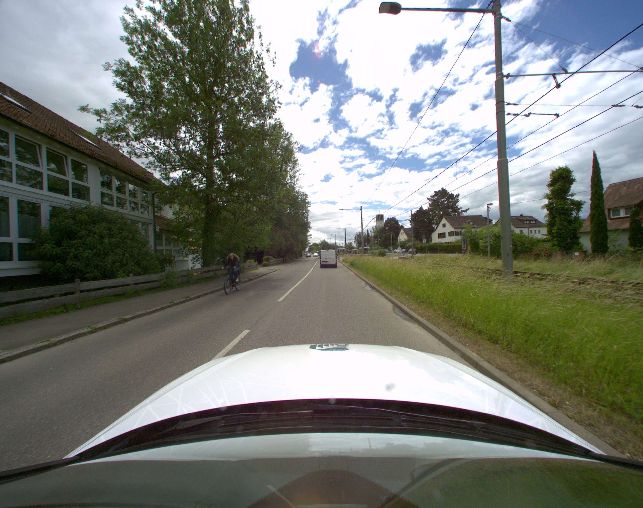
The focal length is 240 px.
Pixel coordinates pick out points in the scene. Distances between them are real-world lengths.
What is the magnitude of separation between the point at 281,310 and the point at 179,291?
6.44m

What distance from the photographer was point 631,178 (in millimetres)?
26835

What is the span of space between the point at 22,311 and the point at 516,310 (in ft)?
36.8

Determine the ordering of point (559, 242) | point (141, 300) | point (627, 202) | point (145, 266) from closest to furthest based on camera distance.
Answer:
point (141, 300) → point (145, 266) → point (559, 242) → point (627, 202)

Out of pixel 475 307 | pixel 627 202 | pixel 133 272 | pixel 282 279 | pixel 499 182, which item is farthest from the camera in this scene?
pixel 627 202

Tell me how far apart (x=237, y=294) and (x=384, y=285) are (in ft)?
20.0

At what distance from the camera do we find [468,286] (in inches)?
243

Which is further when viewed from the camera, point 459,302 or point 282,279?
point 282,279

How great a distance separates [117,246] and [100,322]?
5561mm

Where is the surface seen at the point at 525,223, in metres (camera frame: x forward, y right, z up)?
(67.18, 55.78, 7.96)

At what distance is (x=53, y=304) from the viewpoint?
6924 millimetres

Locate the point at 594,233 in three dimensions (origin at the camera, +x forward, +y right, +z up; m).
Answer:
(19.51, 21.80, 1.54)

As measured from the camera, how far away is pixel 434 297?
6030mm

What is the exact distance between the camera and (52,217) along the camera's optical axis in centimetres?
983

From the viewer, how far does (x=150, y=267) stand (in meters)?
11.2

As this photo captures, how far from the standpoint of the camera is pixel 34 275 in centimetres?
1036

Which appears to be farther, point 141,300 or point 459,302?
point 141,300

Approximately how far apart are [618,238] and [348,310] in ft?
106

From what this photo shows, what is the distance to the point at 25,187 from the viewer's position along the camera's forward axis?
8794 mm

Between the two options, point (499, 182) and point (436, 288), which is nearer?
point (436, 288)

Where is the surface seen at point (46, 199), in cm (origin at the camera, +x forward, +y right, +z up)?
(947, -1099, 205)

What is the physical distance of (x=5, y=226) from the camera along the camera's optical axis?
8.61 metres

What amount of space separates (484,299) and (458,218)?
69.9 m
